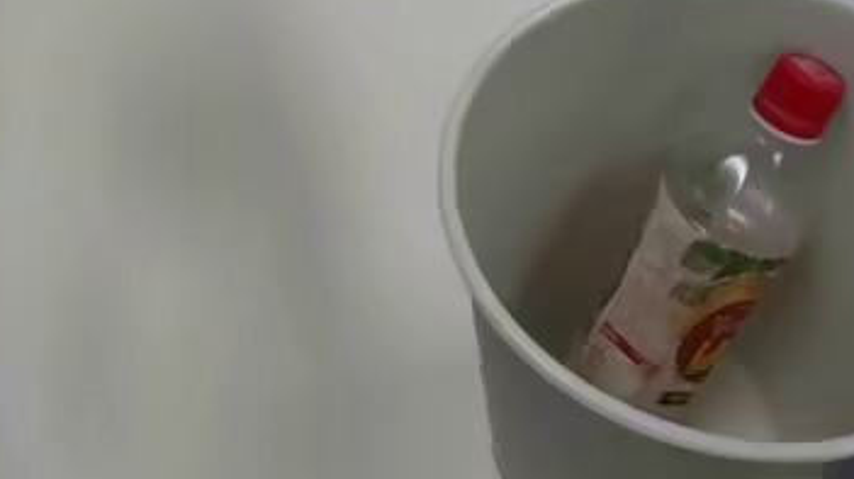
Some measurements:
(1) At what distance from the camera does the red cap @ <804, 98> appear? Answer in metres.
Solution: 0.373 m or so.
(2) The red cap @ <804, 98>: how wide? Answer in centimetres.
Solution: Somewhere near 3.1 cm.
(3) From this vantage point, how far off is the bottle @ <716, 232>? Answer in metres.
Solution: Roughly 0.400 m from the viewpoint.
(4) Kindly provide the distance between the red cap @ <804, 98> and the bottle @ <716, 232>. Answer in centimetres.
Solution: About 6.3 cm.
